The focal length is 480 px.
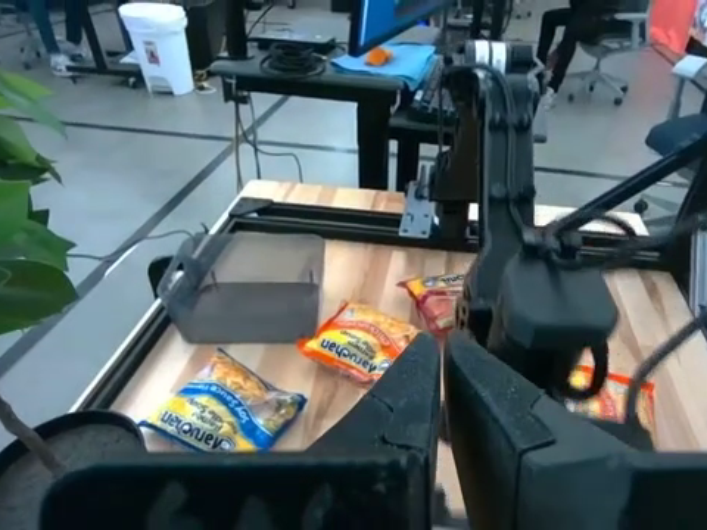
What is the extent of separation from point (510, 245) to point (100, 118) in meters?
3.973

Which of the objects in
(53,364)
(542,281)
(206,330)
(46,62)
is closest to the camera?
(542,281)

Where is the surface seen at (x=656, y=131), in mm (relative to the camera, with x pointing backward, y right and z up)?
(-2021, 1359, 601)

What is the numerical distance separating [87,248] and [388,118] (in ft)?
5.988

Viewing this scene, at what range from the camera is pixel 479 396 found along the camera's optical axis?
0.237ft

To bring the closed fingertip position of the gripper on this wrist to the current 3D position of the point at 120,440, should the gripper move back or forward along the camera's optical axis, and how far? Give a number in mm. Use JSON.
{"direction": "forward", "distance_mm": 319}

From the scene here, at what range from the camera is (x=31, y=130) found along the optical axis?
349.1 centimetres

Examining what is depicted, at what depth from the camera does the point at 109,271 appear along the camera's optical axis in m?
2.189

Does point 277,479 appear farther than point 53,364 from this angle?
No

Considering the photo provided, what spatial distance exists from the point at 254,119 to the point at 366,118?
2.542 meters

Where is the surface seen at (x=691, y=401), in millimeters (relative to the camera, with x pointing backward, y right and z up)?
(-529, 403, -163)

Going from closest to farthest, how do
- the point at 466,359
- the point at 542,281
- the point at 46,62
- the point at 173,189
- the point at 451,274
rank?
1. the point at 466,359
2. the point at 542,281
3. the point at 451,274
4. the point at 173,189
5. the point at 46,62

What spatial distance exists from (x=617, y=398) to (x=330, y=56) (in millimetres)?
1000

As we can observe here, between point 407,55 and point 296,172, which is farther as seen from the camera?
point 296,172

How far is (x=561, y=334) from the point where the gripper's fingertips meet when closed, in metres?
0.166

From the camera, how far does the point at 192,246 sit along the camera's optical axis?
2.368ft

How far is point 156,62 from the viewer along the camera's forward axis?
3907mm

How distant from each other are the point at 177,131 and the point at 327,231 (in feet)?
9.793

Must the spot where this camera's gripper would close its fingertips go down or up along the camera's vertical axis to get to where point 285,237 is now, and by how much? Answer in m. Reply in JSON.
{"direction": "up", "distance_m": 0.065}

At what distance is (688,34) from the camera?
3.674 metres

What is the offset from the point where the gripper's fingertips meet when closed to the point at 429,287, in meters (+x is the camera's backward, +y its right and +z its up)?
(-0.555, 0.087, -0.012)

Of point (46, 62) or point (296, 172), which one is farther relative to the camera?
point (46, 62)

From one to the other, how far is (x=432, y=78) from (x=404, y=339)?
0.764m

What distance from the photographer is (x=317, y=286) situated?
0.619m

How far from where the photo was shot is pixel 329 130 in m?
3.437

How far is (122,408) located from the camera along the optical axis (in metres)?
0.558

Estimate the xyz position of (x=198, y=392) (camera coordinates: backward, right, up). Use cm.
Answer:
(-52.1, -16.4, -13.5)
